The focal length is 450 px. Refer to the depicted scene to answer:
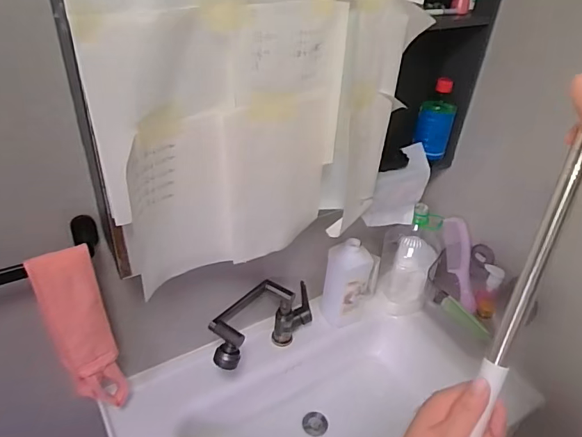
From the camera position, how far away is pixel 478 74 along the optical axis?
2.935 ft

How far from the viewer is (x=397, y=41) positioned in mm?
701

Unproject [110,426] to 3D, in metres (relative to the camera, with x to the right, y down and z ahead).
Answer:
(-0.326, 0.378, 0.817)

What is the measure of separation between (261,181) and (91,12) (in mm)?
308

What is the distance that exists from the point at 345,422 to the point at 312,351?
183 mm

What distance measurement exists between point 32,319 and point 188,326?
34.7cm

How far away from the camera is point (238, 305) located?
923 millimetres

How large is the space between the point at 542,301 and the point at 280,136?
0.641m

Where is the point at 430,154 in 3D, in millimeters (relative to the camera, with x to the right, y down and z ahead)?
(296, -136, 958)

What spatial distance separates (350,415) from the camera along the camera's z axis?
3.469ft

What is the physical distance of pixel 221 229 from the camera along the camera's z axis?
68.6 centimetres

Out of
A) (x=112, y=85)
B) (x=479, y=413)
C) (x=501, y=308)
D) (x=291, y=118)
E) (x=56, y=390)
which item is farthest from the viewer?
(x=501, y=308)

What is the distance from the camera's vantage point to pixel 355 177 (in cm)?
79.1

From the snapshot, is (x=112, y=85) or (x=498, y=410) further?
(x=112, y=85)

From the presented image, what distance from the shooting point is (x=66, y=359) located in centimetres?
73.6

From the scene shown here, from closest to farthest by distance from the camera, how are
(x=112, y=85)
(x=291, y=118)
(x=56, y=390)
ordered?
(x=112, y=85), (x=291, y=118), (x=56, y=390)

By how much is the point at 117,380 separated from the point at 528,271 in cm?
71.1

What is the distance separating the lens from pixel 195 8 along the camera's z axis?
0.502 metres

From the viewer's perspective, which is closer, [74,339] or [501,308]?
[74,339]

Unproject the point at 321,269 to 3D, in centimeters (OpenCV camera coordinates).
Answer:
(7.4, 12.4, 109.2)

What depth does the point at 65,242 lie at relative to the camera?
759mm

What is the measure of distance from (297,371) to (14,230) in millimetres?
643

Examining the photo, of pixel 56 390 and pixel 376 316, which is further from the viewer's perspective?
pixel 376 316
